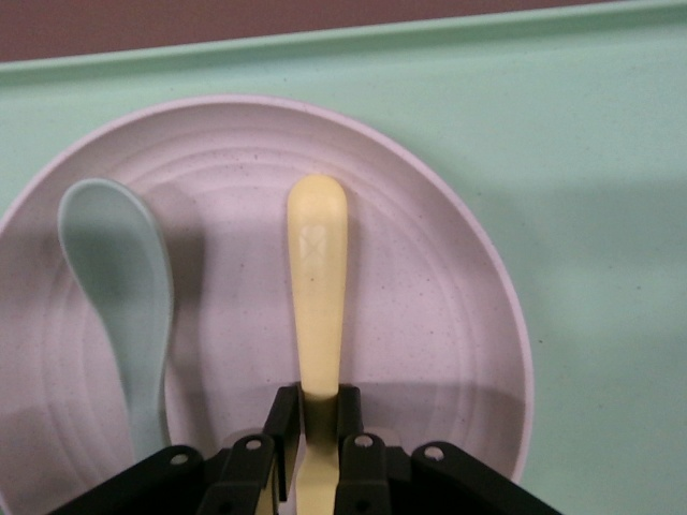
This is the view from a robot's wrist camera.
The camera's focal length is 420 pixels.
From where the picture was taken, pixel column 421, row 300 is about 15.5 cm away.
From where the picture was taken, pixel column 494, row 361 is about 14.4 cm away.
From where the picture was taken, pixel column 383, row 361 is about 15.8 cm away.
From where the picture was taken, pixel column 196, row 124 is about 14.0 cm away.
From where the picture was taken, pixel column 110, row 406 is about 16.6 cm away.
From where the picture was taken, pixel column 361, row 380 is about 15.9 cm away.
